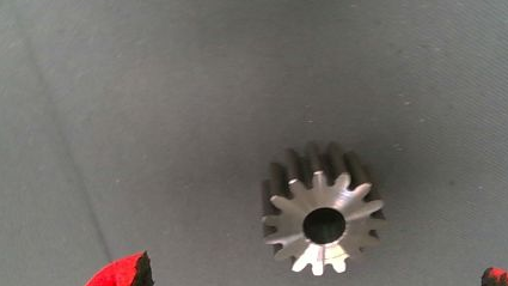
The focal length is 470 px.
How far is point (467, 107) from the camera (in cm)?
17.1
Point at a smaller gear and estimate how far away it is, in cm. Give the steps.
Location: (325, 217)
Opposite edges: (315, 144), (328, 264)
Size in pixels = √((328 − 315)² + (264 − 144)²) = 121 px
Actual size ≈ 4.7 cm
Distance = focal length × actual size / size in pixels = 470 × 4.7 / 121 = 18.3 cm
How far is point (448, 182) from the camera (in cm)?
18.5
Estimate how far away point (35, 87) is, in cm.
16.0
